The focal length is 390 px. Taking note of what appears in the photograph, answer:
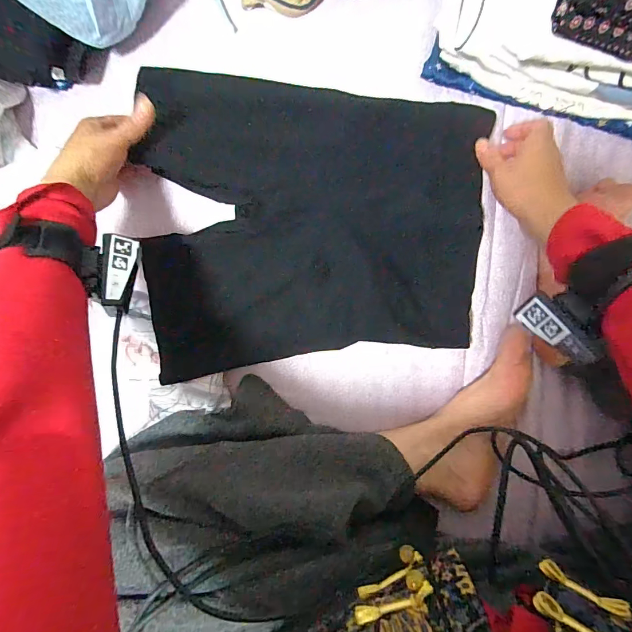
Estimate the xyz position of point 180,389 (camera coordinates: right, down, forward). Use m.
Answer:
(-0.149, 0.081, 0.426)

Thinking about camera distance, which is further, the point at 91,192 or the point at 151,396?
the point at 151,396

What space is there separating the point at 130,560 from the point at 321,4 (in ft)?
1.808

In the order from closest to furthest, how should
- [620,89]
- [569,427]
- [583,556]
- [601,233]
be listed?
[601,233]
[583,556]
[620,89]
[569,427]

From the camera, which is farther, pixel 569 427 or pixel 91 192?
pixel 569 427

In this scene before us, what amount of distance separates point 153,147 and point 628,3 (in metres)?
0.421

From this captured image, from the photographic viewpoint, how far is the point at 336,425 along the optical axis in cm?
45.0

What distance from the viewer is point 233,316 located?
440mm

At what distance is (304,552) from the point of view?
34.5cm

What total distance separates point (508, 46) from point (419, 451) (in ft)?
1.348

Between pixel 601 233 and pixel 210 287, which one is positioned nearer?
pixel 601 233

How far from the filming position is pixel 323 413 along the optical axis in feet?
1.475

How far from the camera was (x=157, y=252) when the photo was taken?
0.425 m

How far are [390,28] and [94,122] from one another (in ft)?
1.046

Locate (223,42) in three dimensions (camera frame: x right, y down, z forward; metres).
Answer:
(-0.099, -0.294, 0.415)

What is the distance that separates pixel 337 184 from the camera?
1.378 feet

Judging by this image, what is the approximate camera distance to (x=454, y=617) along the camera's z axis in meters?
0.187

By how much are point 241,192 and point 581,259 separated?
0.326 m

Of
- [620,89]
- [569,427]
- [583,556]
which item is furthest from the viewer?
[569,427]

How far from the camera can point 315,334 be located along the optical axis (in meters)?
0.436

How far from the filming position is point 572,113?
39.8 cm

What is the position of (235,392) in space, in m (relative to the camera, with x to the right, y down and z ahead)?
(-0.091, 0.087, 0.438)

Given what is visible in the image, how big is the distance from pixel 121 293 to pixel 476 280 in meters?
0.362
